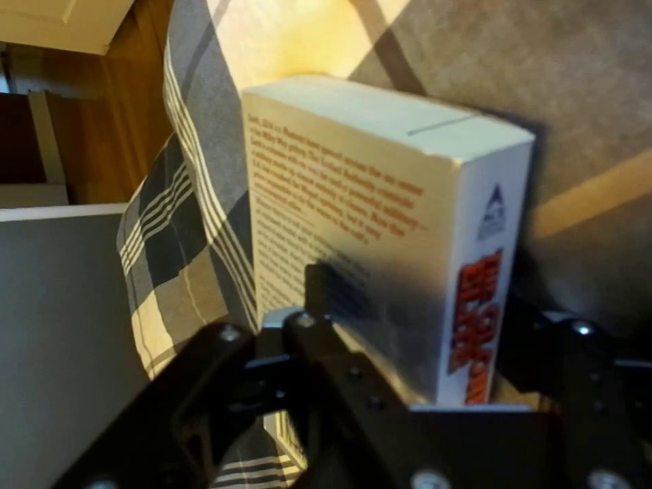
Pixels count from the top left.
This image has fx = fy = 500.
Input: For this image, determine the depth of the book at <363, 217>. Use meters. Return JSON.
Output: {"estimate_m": 0.137}
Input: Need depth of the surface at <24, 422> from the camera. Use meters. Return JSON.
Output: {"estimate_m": 1.524}
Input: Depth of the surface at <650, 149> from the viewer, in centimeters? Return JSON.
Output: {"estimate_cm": 11.3}
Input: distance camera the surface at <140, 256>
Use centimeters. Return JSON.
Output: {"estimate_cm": 64.1}
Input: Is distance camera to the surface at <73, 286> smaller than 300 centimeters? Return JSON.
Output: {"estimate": true}
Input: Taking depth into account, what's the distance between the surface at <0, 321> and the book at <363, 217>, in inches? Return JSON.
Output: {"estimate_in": 72.1}
